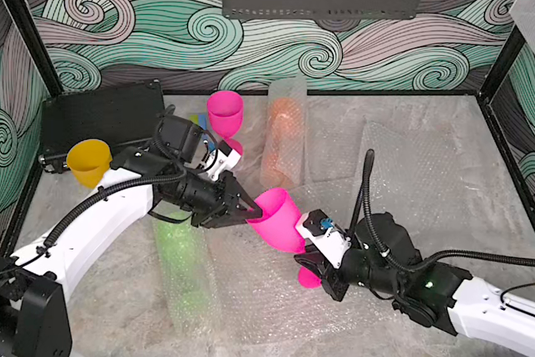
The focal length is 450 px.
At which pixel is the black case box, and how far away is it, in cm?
(131, 114), 120.4 cm
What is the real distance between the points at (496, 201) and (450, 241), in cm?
17.0
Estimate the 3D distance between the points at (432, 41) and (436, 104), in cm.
16.8
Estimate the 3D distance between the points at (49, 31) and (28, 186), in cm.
39.0
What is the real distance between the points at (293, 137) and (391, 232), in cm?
47.1
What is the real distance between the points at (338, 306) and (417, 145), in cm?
46.0
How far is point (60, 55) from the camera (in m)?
1.189
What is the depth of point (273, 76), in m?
1.233
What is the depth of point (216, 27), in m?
1.129
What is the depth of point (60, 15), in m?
1.099
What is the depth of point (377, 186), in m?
0.998
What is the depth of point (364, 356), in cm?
81.0
